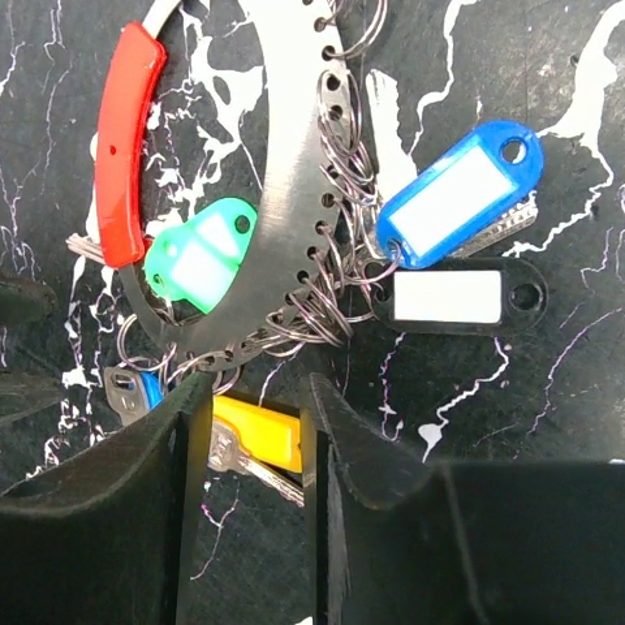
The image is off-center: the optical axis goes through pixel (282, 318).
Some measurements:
Operator: Where would the yellow-tagged key be in the camera's coordinate system (x right, y down, z forward)? Give x, y, z in m.
Robot: (-0.009, 0.042, 0.200)
